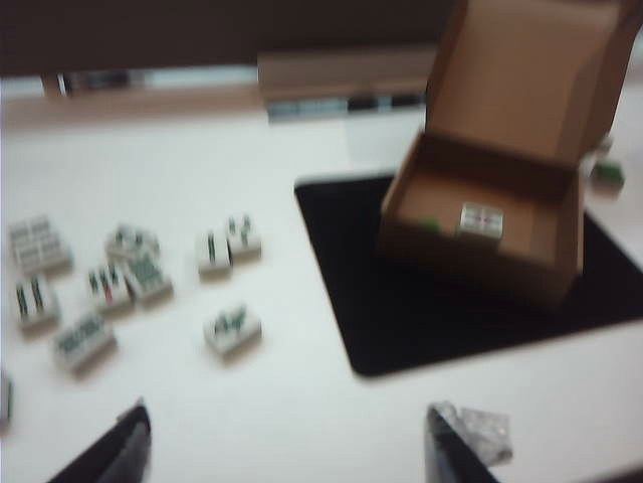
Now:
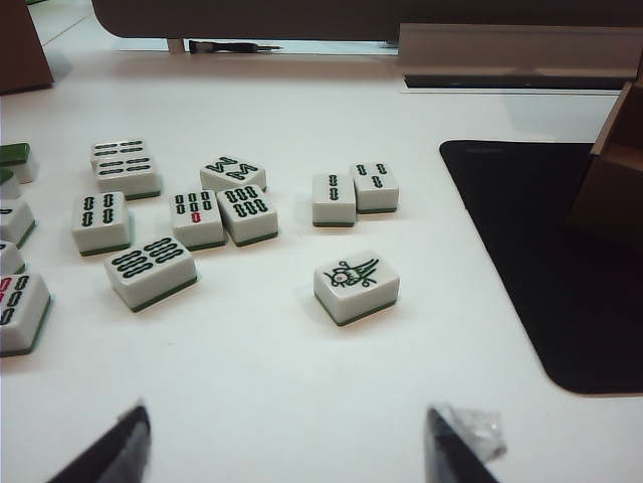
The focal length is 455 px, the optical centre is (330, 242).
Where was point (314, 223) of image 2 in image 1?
[200, 278]
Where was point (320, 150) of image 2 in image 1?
[200, 202]
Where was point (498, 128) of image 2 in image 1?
[340, 161]
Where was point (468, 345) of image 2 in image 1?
[307, 360]
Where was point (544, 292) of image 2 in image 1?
[356, 311]
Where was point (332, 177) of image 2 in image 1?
[209, 239]
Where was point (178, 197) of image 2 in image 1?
[90, 275]
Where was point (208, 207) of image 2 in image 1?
[116, 282]
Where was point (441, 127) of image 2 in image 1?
[296, 165]
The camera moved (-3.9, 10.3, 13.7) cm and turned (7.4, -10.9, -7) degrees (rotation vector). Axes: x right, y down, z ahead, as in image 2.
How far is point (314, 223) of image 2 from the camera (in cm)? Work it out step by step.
Same point in image 1: (200, 278)
Lens distortion: small
With the camera's turn undone = (200, 278) rotated by (-7.4, 10.9, 7) degrees = (282, 325)
Shift in y = 325 - 223 = 102 px
Pixels from centre = 325 - 242 = 83 px
Depth = (focal length × move down - pixels from centre × move ahead) / shift = (455 × 10.3 - 83 × 13.7) / 102 = (4686.5 - 1137.1) / 102 = 3549.4 / 102 = 34.8 cm
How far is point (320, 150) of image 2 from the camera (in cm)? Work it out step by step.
Same point in image 1: (200, 202)
Lens distortion: small
With the camera's turn undone = (200, 202) rotated by (-7.4, 10.9, 7) degrees = (292, 251)
Shift in y = 251 - 150 = 101 px
Pixels from centre = 251 - 242 = 9 px
Depth = (focal length × move down - pixels from centre × move ahead) / shift = (455 × 10.3 - 9 × 13.7) / 101 = (4686.5 - 123.3) / 101 = 4563.2 / 101 = 45.2 cm
